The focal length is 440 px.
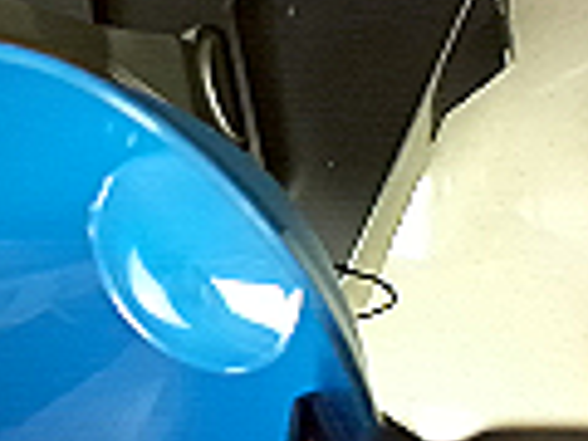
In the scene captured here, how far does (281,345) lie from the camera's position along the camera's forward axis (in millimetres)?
178

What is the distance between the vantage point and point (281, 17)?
0.43 metres

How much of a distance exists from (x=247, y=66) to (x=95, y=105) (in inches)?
12.41

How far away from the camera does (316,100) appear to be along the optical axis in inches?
16.64

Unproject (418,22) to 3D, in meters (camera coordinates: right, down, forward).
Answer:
(0.107, -0.172, 0.391)

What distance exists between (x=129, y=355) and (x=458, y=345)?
2.201ft

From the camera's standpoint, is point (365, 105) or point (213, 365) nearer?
point (213, 365)

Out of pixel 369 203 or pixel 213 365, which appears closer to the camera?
pixel 213 365

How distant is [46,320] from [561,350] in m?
0.75

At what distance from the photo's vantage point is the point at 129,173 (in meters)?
0.17

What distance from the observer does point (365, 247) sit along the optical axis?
43.8cm

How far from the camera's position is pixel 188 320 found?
192mm

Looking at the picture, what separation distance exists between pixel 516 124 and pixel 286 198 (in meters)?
0.66

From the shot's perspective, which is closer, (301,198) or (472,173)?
(301,198)

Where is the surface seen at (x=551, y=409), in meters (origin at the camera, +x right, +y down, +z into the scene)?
(0.404, 0.299, 0.728)

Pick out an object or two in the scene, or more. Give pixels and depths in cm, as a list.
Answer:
- bright blue bowl (100, 262): 19.2 cm

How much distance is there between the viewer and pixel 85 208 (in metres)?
0.18

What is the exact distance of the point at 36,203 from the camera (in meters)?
0.17
